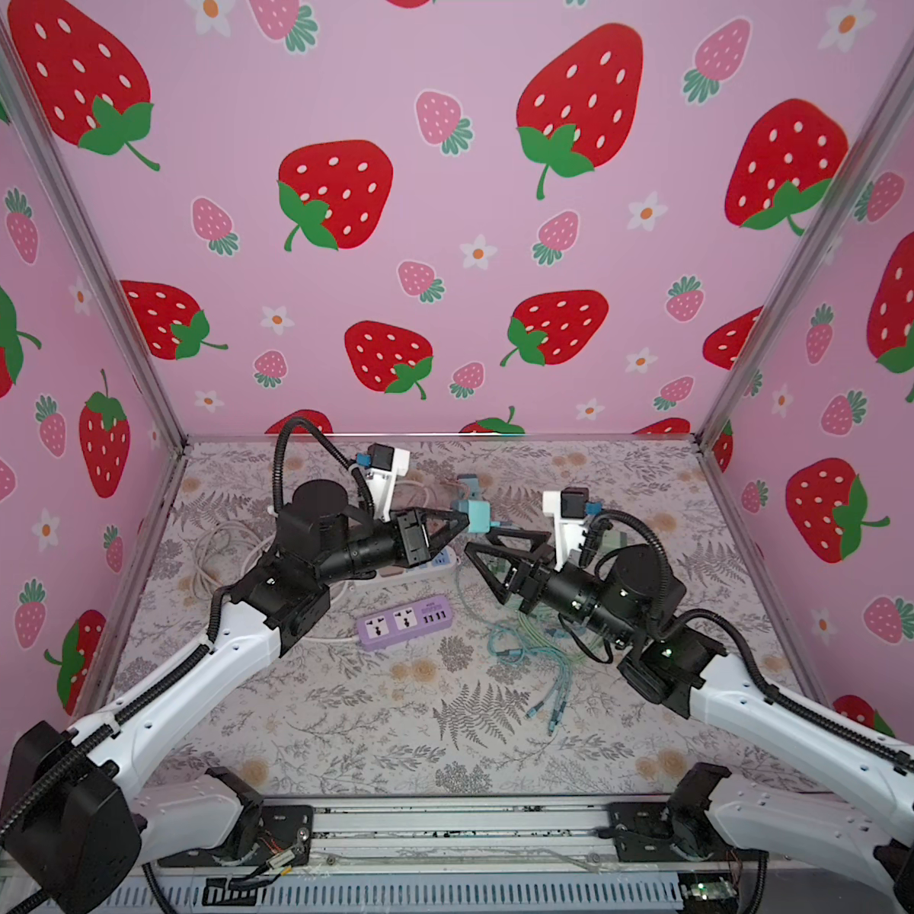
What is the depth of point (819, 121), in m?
0.814
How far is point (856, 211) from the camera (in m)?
0.864
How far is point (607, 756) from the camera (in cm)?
82.3
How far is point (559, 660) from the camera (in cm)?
90.9
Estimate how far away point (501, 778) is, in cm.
80.8
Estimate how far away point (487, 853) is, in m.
0.744
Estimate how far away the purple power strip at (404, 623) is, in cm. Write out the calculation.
Physical size ≈ 16.6 cm
Edge pixels: (357, 636), (452, 610)
Apparent size = √((452 − 357)² + (636 − 610)²) = 98 px
Focal length ≈ 560 px
Depth = focal length × physical size / apparent size = 560 × 16.6 / 98 = 94.9 cm
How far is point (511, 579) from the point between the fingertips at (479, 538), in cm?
8.0
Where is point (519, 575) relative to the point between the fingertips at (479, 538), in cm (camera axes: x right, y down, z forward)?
3.5, 3.5, -7.7
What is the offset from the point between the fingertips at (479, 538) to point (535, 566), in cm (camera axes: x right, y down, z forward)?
5.0, 2.3, -8.8
